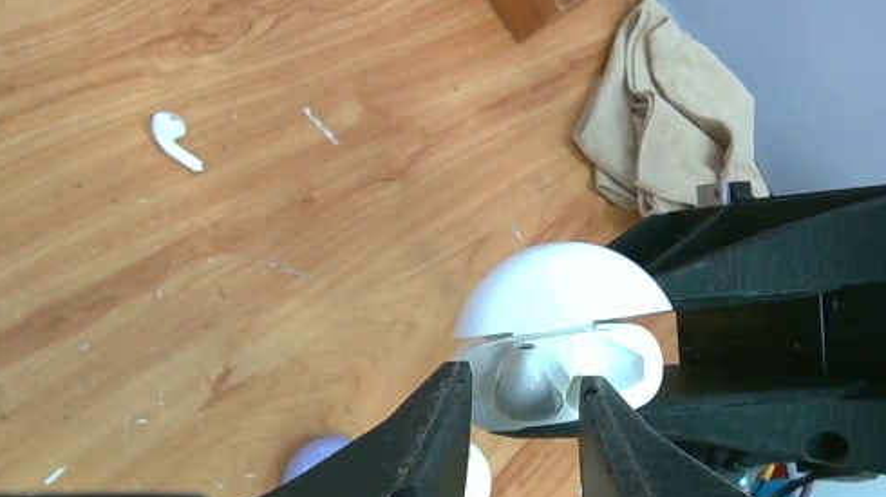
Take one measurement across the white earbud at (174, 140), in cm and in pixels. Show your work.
True size: about 2.8 cm
Edge pixels: (162, 113), (185, 166)
Apparent size = sqrt((185 - 162)^2 + (166 - 113)^2) = 58 px
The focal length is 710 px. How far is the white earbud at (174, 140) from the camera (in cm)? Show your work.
Distance = focal length * true size / apparent size = 710 * 2.8 / 58 = 34.3 cm
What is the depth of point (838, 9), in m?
0.649
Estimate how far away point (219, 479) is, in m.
0.325
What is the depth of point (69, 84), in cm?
32.5
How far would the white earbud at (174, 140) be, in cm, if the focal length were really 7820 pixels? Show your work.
Distance = focal length * true size / apparent size = 7820 * 2.8 / 58 = 377.5 cm
